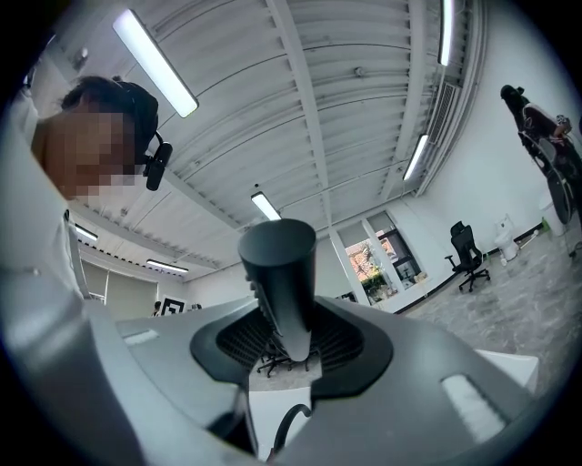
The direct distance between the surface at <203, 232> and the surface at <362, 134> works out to 3.45 m.
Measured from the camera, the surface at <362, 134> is 1.71 m away.
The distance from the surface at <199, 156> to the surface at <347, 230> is 3.61 m.
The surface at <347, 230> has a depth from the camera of 3.64 m.
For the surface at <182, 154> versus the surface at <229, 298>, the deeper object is the surface at <229, 298>.
